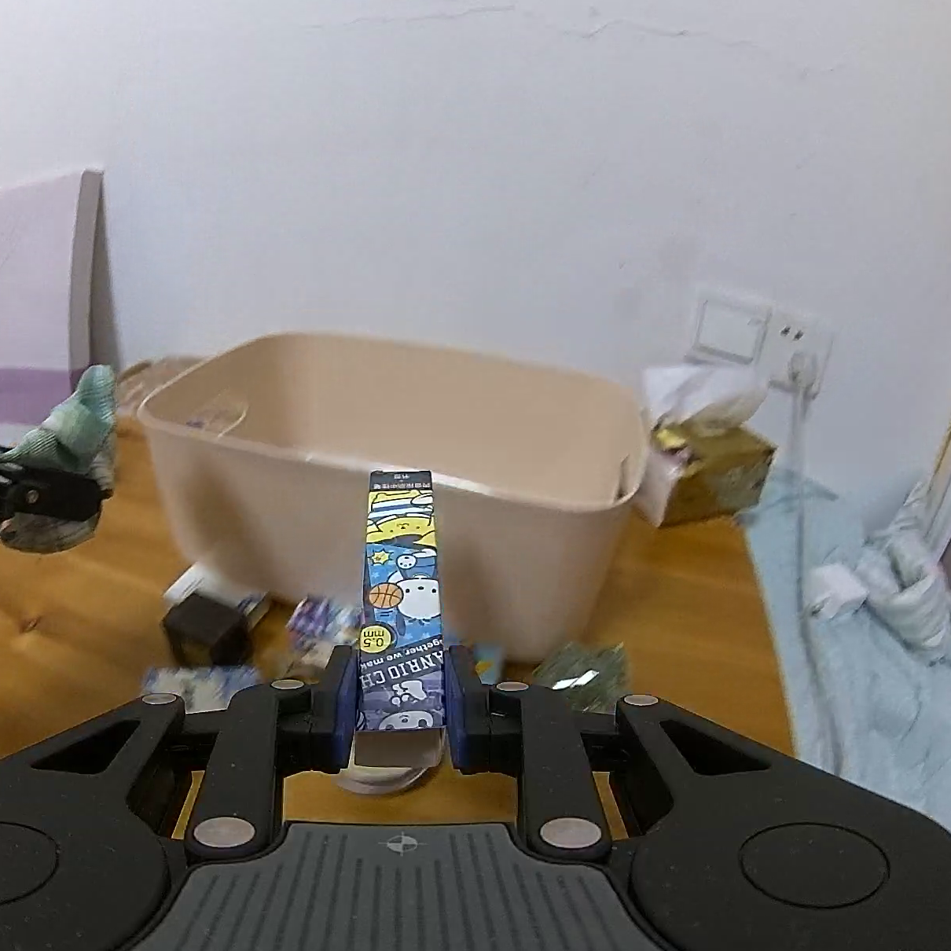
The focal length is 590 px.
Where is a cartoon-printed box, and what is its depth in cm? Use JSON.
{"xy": [399, 638], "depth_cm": 14.4}
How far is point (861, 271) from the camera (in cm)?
45.6
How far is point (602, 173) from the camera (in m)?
0.508
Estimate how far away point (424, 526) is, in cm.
17.9
